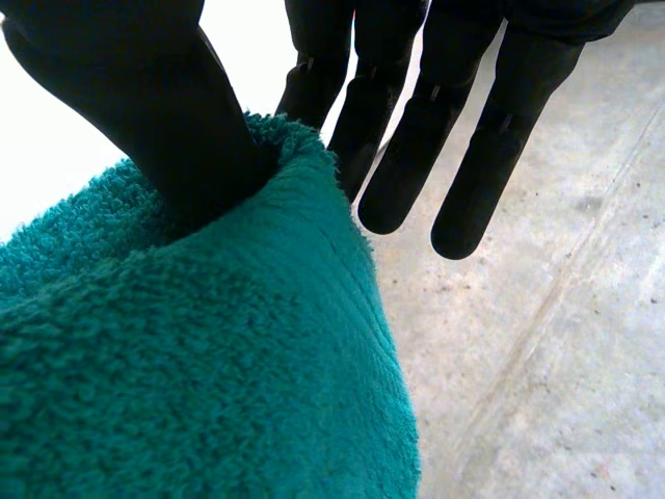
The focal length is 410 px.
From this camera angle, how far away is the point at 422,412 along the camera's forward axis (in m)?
0.562

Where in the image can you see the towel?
(187, 365)
